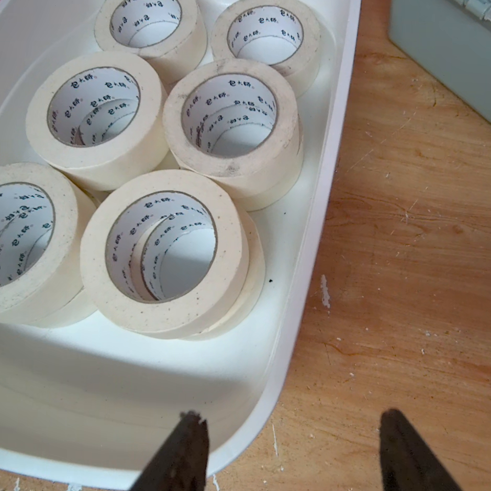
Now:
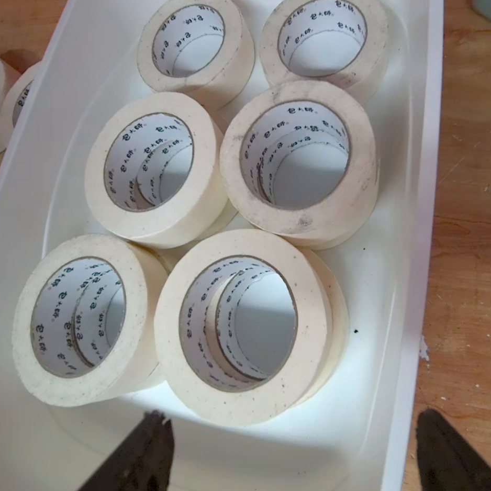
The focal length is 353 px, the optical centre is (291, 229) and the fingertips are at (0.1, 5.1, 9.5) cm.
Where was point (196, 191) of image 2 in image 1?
[138, 135]
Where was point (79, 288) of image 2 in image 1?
[4, 220]
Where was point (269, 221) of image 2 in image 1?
[202, 165]
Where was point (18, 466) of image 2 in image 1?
out of view
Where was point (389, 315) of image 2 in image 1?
[297, 259]
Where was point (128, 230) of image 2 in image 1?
[66, 162]
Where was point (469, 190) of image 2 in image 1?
[374, 175]
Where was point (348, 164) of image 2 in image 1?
[274, 127]
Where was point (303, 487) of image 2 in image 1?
[207, 413]
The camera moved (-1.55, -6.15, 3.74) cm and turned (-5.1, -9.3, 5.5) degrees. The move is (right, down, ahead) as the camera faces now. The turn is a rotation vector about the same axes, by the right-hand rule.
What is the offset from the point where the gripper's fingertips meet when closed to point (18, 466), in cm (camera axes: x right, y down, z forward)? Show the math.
In image 1: out of view, so can't triangulate
Estimated depth ≈ 24.9 cm
Right of the camera ≈ -19.3 cm
Down from the camera ≈ 15.6 cm
From the fingertips = (right, down, depth) - fingertips = (-19.3, 15.6, 24.9) - (0.1, 5.1, 9.5) = (-19.4, 10.5, 15.4) cm
Between the fingers? no
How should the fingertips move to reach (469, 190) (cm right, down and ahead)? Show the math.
In image 1: (374, 175)
Lens distortion: small
Corrected for the turn = (374, 175) rotated by (5.1, 9.3, -5.5) degrees = (432, 127)
Disparity in y = 127 - 190 = -63 px
Pixels from centre = 127 - 229 = -102 px
Depth = (focal length × move down - pixels from centre × move ahead) / disparity = (353 × (-6.15) - (-102) × 3.74) / (-63) = (-2170.95 - (-381.48)) / (-63) = -1789.47 / (-63) = 28.4 cm
Right of the camera ≈ 14.4 cm
Down from the camera ≈ -3.0 cm
From the fingertips = (right, down, depth) - fingertips = (14.4, -3.0, 28.4) - (0.1, 5.1, 9.5) = (14.3, -8.1, 18.9) cm
Between the fingers? no
